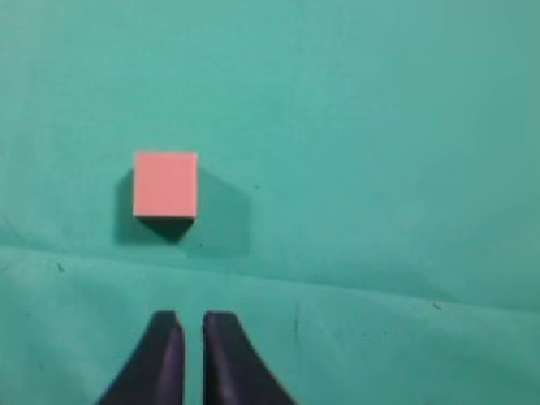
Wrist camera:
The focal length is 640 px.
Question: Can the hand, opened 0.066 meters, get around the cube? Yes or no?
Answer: yes

